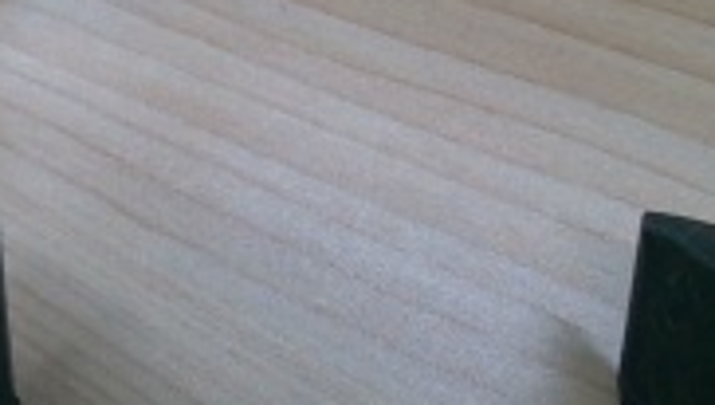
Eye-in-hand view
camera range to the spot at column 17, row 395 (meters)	0.099
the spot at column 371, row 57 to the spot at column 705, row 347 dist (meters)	0.067
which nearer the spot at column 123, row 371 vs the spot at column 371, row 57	spot at column 123, row 371
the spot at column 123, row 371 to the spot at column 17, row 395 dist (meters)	0.013
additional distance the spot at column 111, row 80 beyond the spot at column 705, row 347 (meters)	0.042
